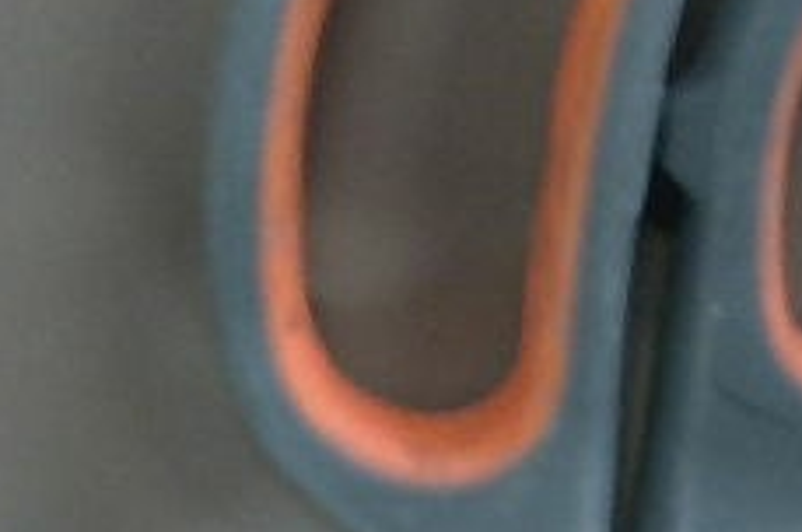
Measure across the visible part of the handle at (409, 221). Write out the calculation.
Physical span: about 3.5 cm
Endpoints: (210, 190), (628, 257)
Apparent span = sqrt((628 - 210)^2 + (257 - 190)^2) = 423 px
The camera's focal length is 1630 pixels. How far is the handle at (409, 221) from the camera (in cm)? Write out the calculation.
Distance = focal length * physical span / apparent span = 1630 * 3.5 / 423 = 13.5 cm
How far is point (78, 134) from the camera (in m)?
0.133
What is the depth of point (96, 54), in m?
0.132
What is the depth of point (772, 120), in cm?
12.8
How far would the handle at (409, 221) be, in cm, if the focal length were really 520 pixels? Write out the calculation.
Distance = focal length * physical span / apparent span = 520 * 3.5 / 423 = 4.3 cm
